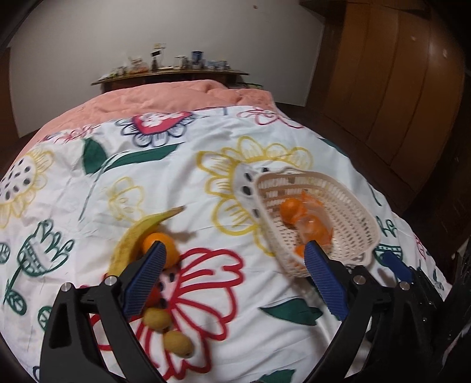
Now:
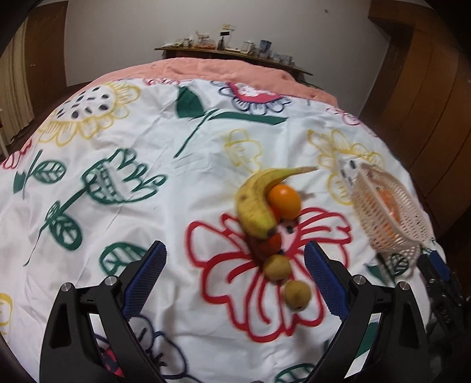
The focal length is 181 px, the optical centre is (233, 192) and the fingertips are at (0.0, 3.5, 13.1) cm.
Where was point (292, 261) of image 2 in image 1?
[175, 311]
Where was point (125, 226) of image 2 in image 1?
[49, 292]
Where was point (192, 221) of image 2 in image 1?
[81, 285]
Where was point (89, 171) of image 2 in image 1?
[21, 250]
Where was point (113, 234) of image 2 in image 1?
[43, 299]
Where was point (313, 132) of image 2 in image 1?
[205, 153]
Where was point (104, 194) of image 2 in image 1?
[33, 268]
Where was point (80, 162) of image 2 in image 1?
[17, 240]
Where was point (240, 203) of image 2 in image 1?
[111, 264]
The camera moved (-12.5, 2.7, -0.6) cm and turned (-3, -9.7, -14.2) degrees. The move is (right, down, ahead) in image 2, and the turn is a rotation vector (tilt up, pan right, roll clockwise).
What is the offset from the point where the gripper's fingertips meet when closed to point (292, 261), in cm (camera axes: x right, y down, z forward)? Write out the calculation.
Same point in image 1: (175, 311)
Lens distortion: too large to triangulate
Depth by eye ≈ 17.7 cm
Right of the camera ≈ 6.3 cm
Down from the camera ≈ 7.4 cm
Offset = (right, down, depth) - fingertips = (6.3, 7.4, 17.7) - (0.0, 3.5, 13.1) = (6.3, 3.9, 4.6) cm
Between the fingers? no
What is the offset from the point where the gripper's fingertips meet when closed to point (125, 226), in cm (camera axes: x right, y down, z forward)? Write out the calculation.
Same point in image 1: (49, 292)
Lens distortion: too large to triangulate
Depth by eye ≈ 15.2 cm
Right of the camera ≈ -10.5 cm
Down from the camera ≈ 3.3 cm
Offset = (right, down, depth) - fingertips = (-10.5, 3.3, 15.2) - (0.0, 3.5, 13.1) = (-10.5, -0.2, 2.1) cm
Between the fingers? no
